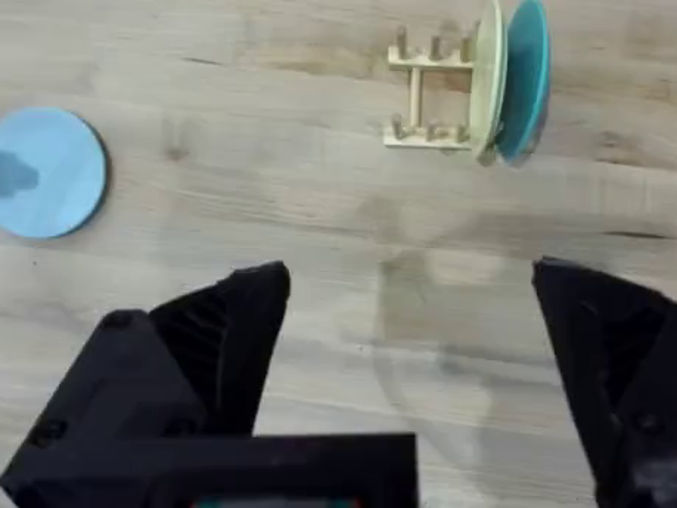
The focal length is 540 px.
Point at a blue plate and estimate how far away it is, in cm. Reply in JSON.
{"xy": [42, 172], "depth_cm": 47.1}
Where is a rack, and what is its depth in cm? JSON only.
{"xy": [429, 92], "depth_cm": 46.5}
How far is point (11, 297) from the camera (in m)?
0.474
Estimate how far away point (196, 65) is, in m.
0.474
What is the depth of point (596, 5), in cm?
46.3
